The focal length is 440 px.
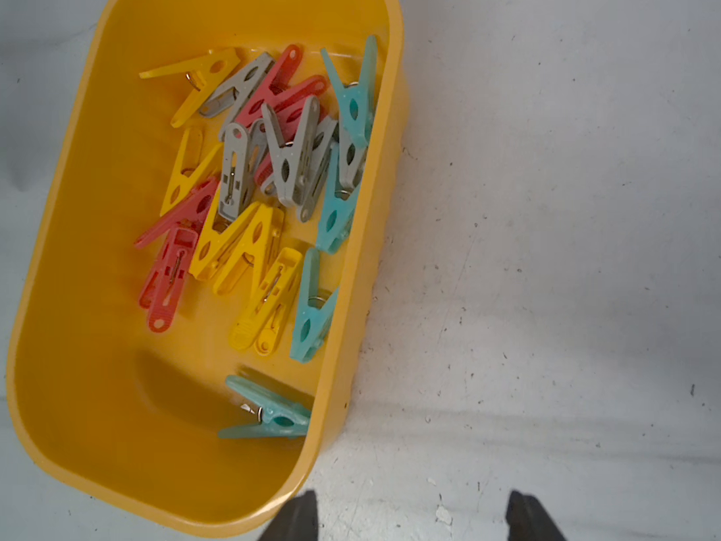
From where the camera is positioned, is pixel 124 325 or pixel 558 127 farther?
pixel 124 325

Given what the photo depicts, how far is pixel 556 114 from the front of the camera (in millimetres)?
221

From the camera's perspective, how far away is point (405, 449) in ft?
0.740

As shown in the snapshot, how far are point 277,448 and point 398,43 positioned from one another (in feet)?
0.632

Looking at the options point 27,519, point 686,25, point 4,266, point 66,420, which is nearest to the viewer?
point 686,25

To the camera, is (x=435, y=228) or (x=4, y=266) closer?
(x=435, y=228)

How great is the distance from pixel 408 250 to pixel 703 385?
15.2 cm

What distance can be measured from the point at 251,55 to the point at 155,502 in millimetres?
232

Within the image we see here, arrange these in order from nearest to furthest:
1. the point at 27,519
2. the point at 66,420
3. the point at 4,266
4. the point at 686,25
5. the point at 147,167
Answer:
the point at 686,25 < the point at 66,420 < the point at 147,167 < the point at 27,519 < the point at 4,266

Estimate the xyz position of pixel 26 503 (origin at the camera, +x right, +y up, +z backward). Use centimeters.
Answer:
(-20.4, -13.5, -30.4)

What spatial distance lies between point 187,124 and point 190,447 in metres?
0.179

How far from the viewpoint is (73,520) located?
29.0 cm

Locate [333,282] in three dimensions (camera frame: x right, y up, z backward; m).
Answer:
(-0.013, -0.006, -0.250)

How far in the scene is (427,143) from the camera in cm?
24.4

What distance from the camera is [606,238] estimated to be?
0.670 ft

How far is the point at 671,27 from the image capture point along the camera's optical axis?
0.206 metres

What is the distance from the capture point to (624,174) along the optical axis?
0.205m

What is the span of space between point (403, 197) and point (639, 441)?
0.161 m

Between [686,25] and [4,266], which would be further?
[4,266]

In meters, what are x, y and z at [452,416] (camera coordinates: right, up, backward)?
(0.048, -0.069, -0.219)

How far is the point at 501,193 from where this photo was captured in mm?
226

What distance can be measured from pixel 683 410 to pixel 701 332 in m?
0.034

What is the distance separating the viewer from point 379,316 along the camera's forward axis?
0.788 ft
